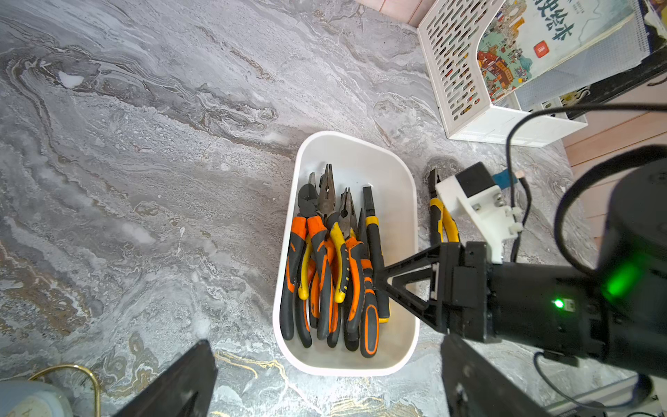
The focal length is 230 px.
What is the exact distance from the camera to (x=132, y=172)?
25.5 cm

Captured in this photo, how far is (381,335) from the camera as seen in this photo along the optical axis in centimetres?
26.2

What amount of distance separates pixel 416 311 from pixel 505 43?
0.455 m

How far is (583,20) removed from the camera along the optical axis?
0.320 m

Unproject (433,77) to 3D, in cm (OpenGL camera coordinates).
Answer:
(21.5, 26.1, -47.7)

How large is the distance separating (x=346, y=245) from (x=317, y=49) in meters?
0.323

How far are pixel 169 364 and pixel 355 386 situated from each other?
0.202 m

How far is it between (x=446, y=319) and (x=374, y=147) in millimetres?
193

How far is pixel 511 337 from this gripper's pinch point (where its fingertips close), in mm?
138

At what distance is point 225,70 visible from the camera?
12.79 inches

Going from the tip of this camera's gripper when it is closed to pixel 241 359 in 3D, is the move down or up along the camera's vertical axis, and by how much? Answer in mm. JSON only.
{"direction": "down", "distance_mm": 94}

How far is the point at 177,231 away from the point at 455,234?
39.0cm

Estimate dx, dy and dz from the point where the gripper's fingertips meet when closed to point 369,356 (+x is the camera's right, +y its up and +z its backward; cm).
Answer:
(4.2, -8.4, -14.0)

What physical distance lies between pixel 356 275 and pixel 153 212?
0.229 meters

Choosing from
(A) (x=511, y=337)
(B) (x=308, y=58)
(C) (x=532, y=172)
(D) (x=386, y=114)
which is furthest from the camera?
(C) (x=532, y=172)

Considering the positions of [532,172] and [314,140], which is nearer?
[314,140]

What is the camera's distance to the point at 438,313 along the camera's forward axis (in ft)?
0.563

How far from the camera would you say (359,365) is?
224 mm

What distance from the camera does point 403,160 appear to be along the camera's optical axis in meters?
0.398

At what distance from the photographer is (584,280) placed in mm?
142

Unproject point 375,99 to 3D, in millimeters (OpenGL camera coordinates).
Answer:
(84, 188, -411)

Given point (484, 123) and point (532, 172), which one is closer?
point (484, 123)

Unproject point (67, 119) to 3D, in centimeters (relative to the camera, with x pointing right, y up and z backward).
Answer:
(-27.5, 9.4, -24.7)

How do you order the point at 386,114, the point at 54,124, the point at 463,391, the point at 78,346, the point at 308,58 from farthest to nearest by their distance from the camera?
the point at 386,114
the point at 308,58
the point at 54,124
the point at 78,346
the point at 463,391

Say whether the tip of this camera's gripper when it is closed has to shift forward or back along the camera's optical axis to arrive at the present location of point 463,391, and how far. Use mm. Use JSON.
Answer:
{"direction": "back", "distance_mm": 18}

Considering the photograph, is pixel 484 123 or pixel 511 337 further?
pixel 484 123

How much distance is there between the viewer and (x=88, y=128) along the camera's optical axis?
0.825ft
